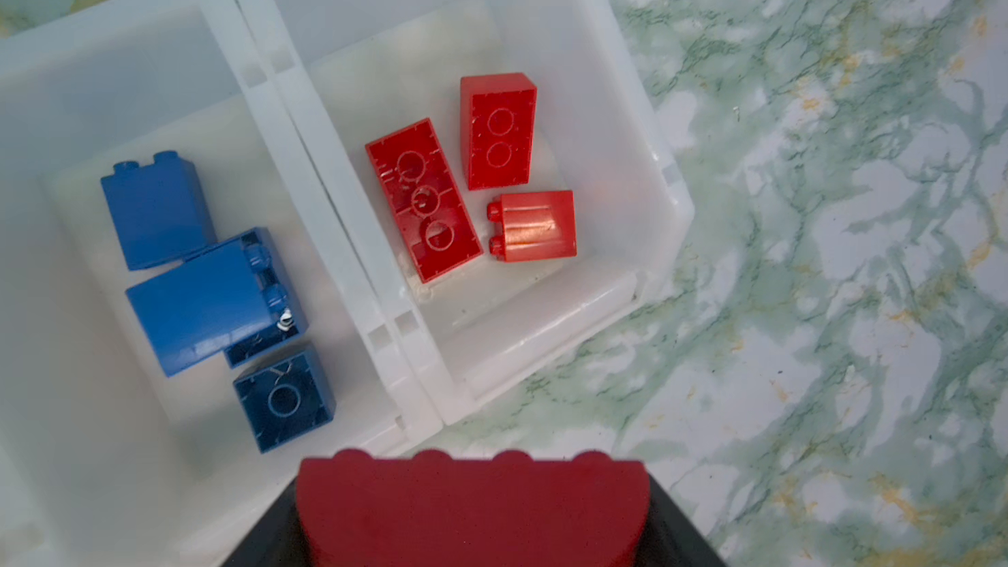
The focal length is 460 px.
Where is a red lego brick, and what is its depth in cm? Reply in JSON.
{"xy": [407, 158], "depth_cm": 20.8}
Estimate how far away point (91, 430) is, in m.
0.161
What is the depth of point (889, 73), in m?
0.291
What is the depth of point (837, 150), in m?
0.284
